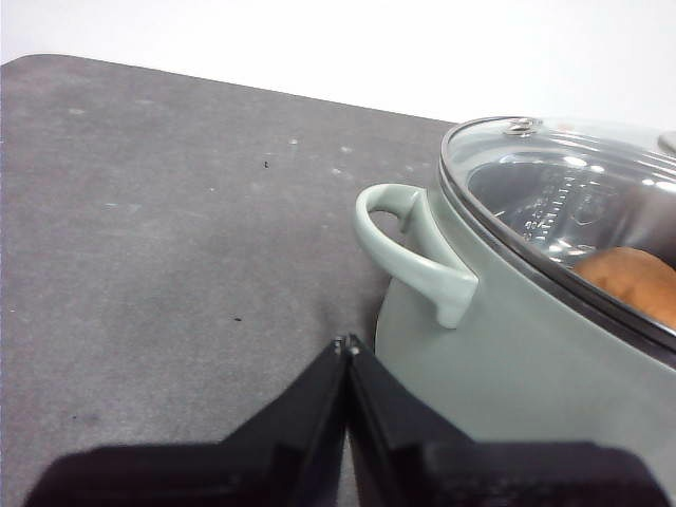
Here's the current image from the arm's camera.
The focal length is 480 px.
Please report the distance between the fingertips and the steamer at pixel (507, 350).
80 millimetres
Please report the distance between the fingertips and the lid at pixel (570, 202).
243 millimetres
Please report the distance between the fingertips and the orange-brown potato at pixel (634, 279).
174 millimetres
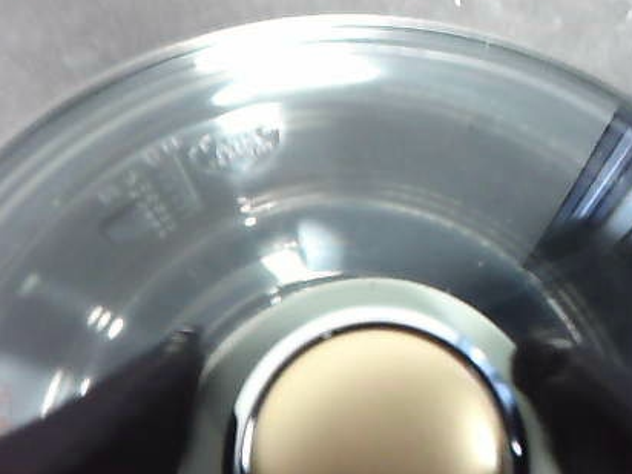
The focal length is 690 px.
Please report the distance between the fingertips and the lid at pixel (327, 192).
101 millimetres
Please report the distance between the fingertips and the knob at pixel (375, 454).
25 millimetres
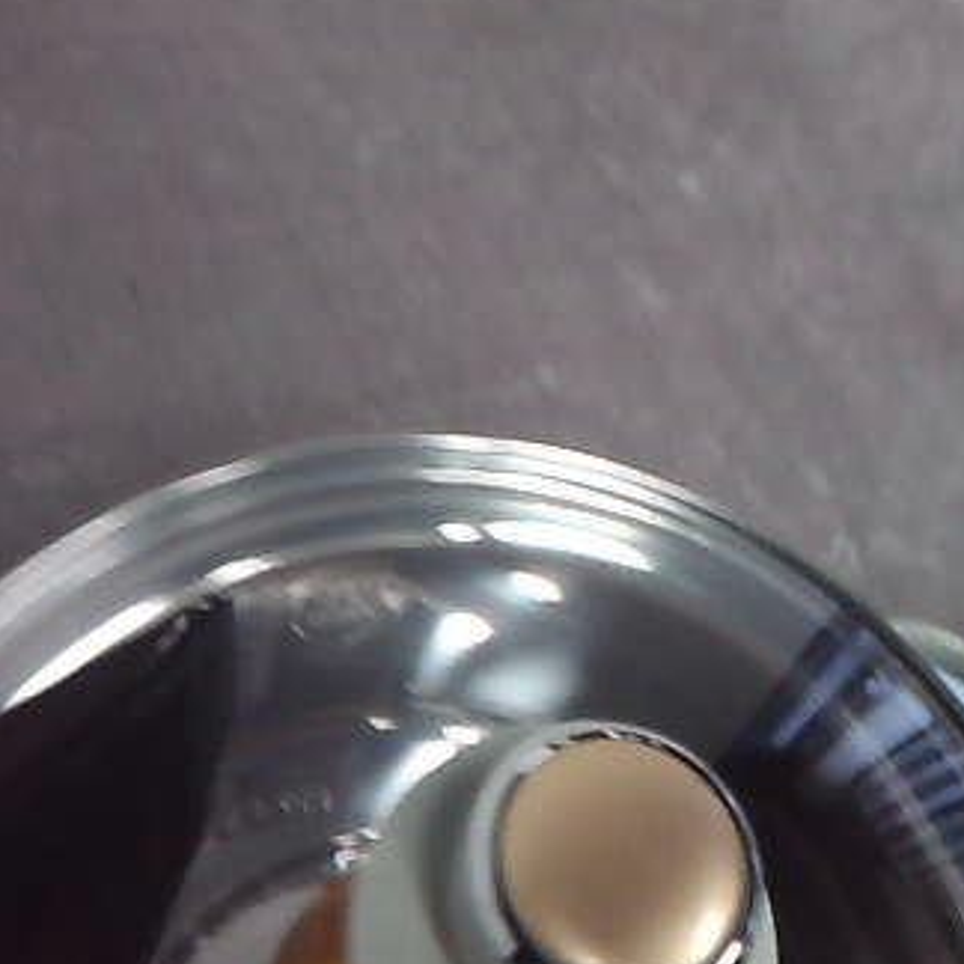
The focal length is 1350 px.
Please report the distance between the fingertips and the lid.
209 millimetres
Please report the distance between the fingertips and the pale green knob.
88 millimetres
